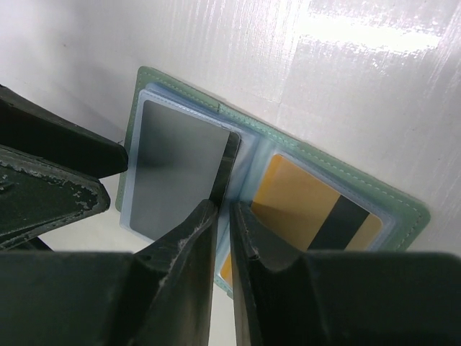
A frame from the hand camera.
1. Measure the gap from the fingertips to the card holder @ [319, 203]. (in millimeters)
49 mm
